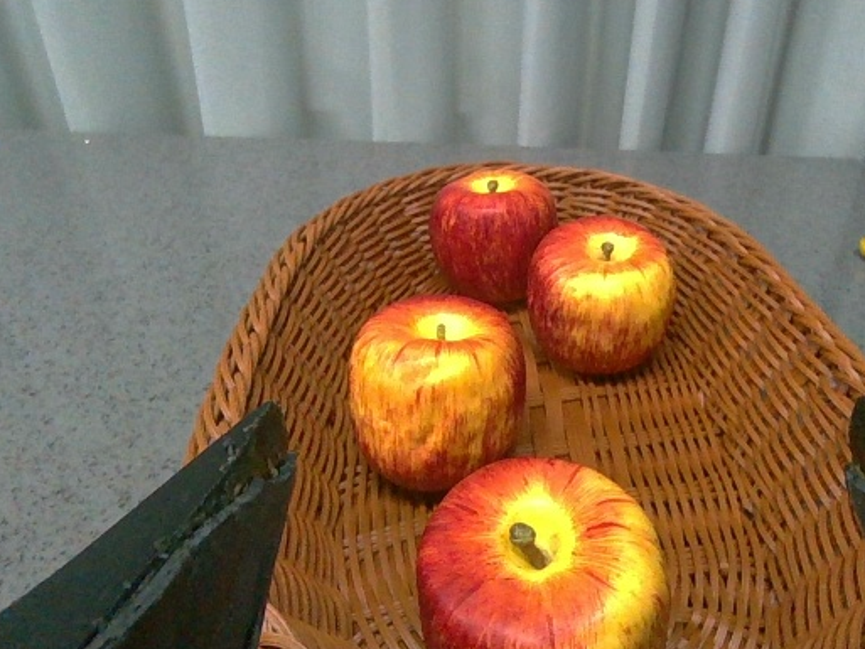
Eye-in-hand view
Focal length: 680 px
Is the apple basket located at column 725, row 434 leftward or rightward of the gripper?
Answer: right
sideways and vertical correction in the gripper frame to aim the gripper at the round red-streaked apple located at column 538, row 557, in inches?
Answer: right: 0.1 inches, then down: 3.1 inches
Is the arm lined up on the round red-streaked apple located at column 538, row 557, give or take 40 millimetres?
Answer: no
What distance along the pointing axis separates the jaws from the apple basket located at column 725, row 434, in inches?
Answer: approx. 5.6 inches
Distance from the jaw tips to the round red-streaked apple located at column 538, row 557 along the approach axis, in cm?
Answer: approx. 3.4 centimetres
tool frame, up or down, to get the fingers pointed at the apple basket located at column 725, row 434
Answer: down
